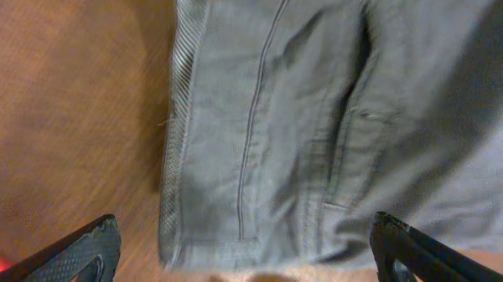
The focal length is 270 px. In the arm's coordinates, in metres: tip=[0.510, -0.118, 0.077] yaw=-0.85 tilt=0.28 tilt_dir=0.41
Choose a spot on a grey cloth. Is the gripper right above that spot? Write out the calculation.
Grey cloth: pixel (342, 121)
Going straight down, the gripper lands at: (234, 161)
Error right in the image: about 0.071 m
Error up in the image: about 0.024 m
Image right, in the arm's axes = (cos(yaw), sin(yaw)) = (cos(-0.85), sin(-0.85)) = (0.660, -0.751)
Image up, in the arm's axes = (-sin(yaw), cos(yaw)) = (0.751, 0.660)
Move = error right * image right + error up * image up = 0.071 * (0.660, -0.751) + 0.024 * (0.751, 0.660) = (0.065, -0.037) m
Target = tip + move = (0.510, -0.118) + (0.065, -0.037) = (0.575, -0.155) m
Length of the move = sqrt(0.065^2 + (-0.037)^2) = 0.075 m
Lined up (within 0.02 m)? 0.075 >= 0.02, so no
